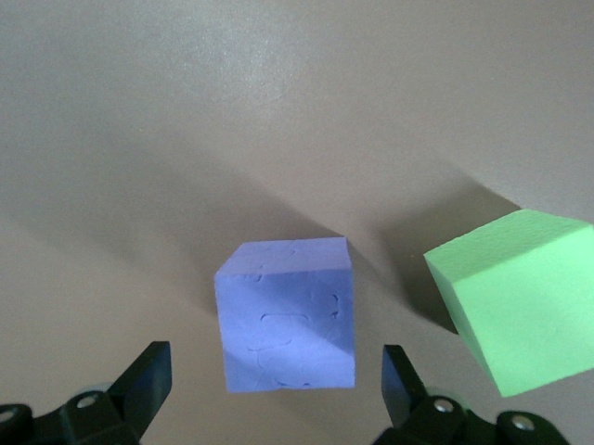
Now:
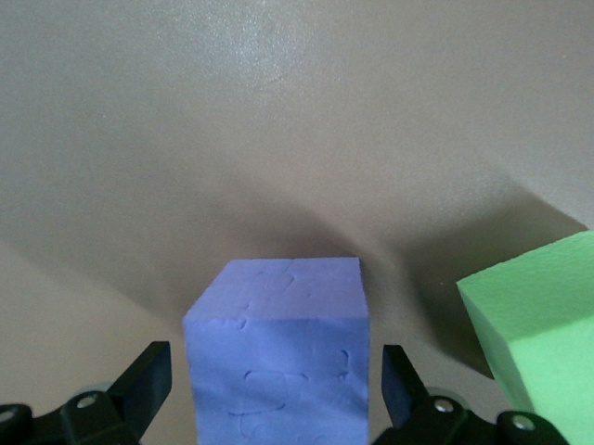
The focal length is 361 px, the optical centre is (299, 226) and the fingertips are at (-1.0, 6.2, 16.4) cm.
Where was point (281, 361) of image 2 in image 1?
[288, 305]
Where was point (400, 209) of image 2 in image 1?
[376, 197]
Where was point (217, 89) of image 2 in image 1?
[231, 107]
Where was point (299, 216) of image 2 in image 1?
[296, 206]
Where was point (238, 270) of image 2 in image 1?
[250, 248]
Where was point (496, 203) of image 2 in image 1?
[450, 190]
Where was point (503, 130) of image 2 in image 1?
[452, 133]
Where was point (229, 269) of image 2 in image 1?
[243, 247]
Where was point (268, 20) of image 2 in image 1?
[270, 55]
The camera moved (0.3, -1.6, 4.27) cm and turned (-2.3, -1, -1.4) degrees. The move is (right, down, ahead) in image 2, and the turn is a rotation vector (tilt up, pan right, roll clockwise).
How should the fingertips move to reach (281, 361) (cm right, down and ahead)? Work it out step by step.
Same point in image 1: (288, 305)
Lens distortion: small
Without the rotation = (288, 305) rotated by (2.3, 1, 1.4) degrees = (293, 290)
Parallax in y = 290 - 361 = -71 px
Pixels from centre = 290 - 226 = 64 px
Depth = (focal length * move down - pixels from centre * move ahead) / parallax = (361 * (-1.6) - 64 * 4.27) / (-71) = (-577.6 - 273.28) / (-71) = -850.88 / (-71) = 12.0 cm
Right of the camera = (x - centre x) * depth / focal length = (281 - 299) * 12.0 / 361 = -0.6 cm
Down from the camera = (y - centre y) * depth / focal length = (361 - 226) * 12.0 / 361 = 4.5 cm
From the fingertips = (right, down, depth) - fingertips = (-0.6, 4.5, 12.0) - (-1.0, 6.2, 16.4) = (0.4, -1.7, -4.4) cm
Would closing now pinch that exact spot? no
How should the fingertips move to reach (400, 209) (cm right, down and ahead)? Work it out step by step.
Same point in image 1: (376, 197)
Lens distortion: small
Without the rotation = (376, 197) rotated by (2.3, 1, 1.4) degrees = (384, 184)
Parallax in y = 184 - 209 = -25 px
Pixels from centre = 184 - 226 = -42 px
Depth = (focal length * move down - pixels from centre * move ahead) / parallax = (361 * (-1.6) - (-42) * 4.27) / (-25) = (-577.6 - (-179.34)) / (-25) = -398.26 / (-25) = 15.9 cm
Right of the camera = (x - centre x) * depth / focal length = (400 - 299) * 15.9 / 361 = 4.4 cm
Down from the camera = (y - centre y) * depth / focal length = (209 - 226) * 15.9 / 361 = -0.7 cm
From the fingertips = (right, down, depth) - fingertips = (4.4, -0.7, 15.9) - (-1.0, 6.2, 16.4) = (5.4, -6.9, -0.5) cm
Would closing now pinch that exact spot? no
